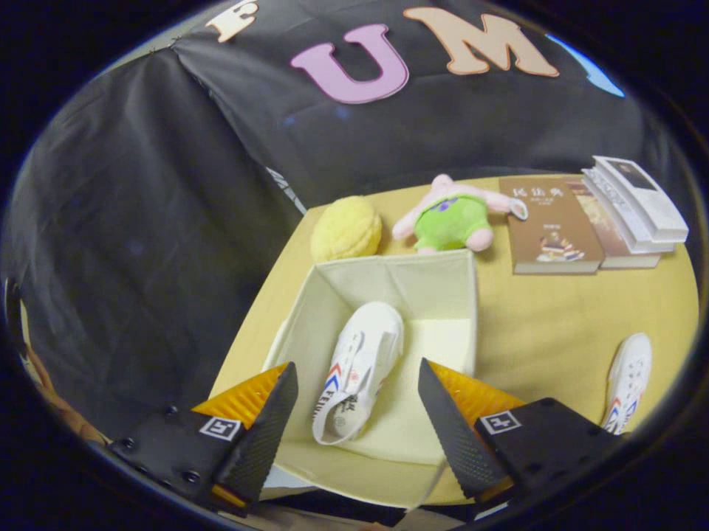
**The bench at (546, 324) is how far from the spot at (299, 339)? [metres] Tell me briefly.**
Close to 0.354 m.

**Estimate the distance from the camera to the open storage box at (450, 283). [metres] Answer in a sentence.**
The camera is 0.274 m from the open storage box at (450, 283).

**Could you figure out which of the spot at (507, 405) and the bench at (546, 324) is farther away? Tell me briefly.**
The bench at (546, 324) is further.

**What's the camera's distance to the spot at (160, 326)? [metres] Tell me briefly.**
Estimated at 0.530 m.

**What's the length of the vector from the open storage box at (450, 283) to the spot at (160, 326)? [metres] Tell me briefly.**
Close to 0.763 m.

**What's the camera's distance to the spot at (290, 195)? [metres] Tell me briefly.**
The spot at (290, 195) sits about 0.965 m away.

